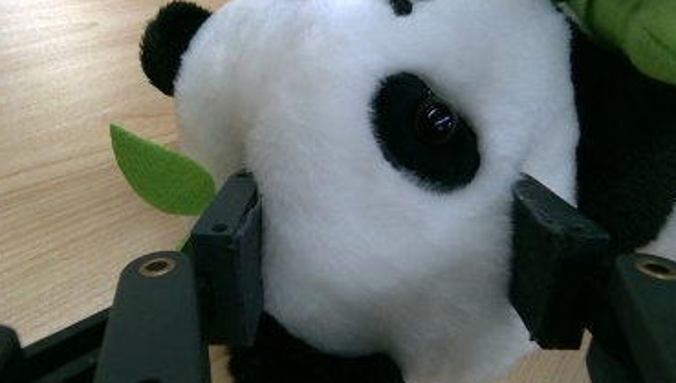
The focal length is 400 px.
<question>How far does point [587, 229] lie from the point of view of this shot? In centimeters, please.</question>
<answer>Around 7 cm.</answer>
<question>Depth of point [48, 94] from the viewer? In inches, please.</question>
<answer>Around 6 in.</answer>
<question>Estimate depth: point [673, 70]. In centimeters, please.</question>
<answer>Around 9 cm.</answer>
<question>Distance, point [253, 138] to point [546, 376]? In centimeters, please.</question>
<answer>Around 15 cm.</answer>
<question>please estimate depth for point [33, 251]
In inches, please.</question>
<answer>Around 5 in.</answer>
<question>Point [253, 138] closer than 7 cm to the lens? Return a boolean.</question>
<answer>False</answer>
